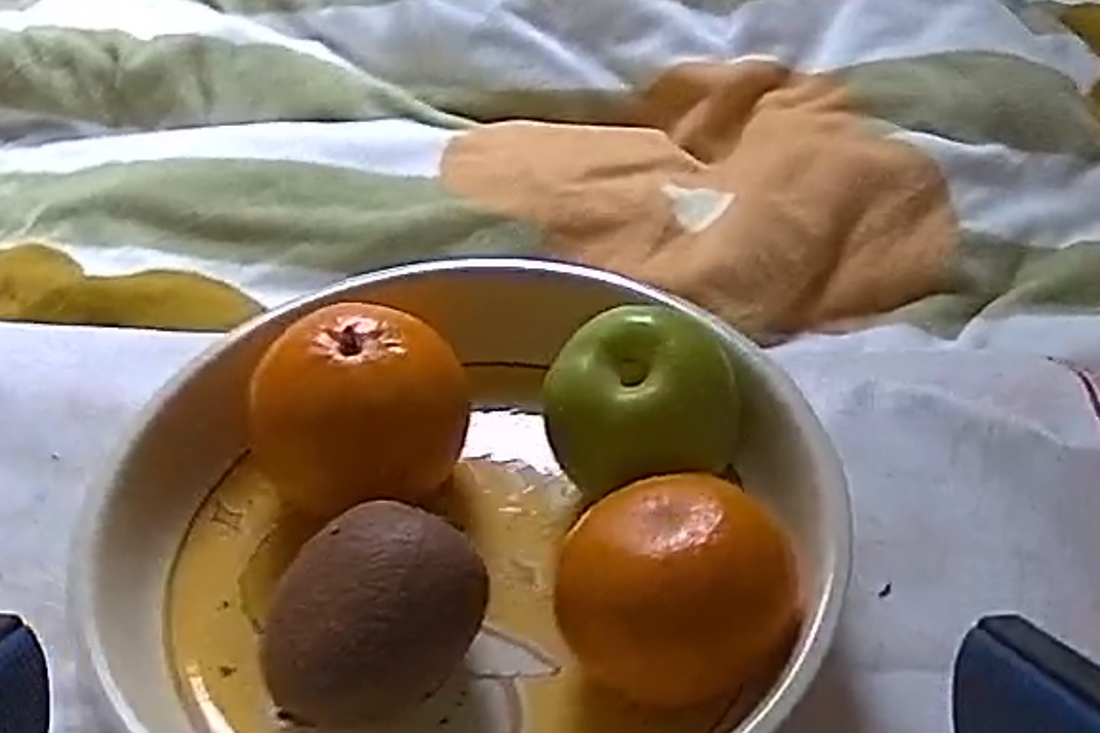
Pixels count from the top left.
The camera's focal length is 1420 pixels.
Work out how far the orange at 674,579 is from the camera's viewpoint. Measured from the camera, the orange at 674,579 is 0.318 meters away.
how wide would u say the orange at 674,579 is Width-wise, the orange at 674,579 comes in at 0.057 meters.
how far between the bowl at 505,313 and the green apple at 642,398 As the crow flies, the bowl at 505,313 to the green apple at 642,398 is 0.079 meters.
